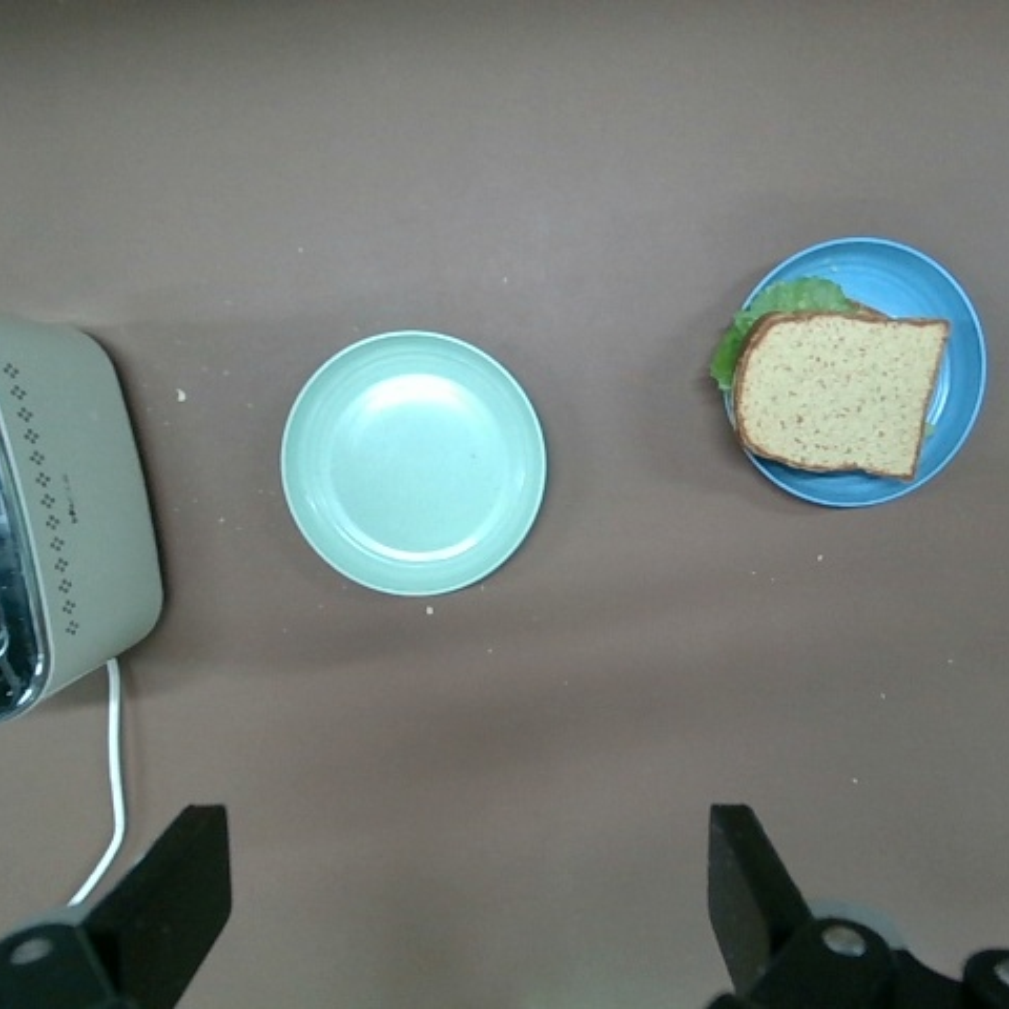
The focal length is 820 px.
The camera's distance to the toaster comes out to 45.8 cm.
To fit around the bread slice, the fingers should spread 14.2 cm.
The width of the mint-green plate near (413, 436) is 19.9 cm.
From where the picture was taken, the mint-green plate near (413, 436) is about 62.9 cm away.
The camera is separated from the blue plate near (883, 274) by 61.8 cm.
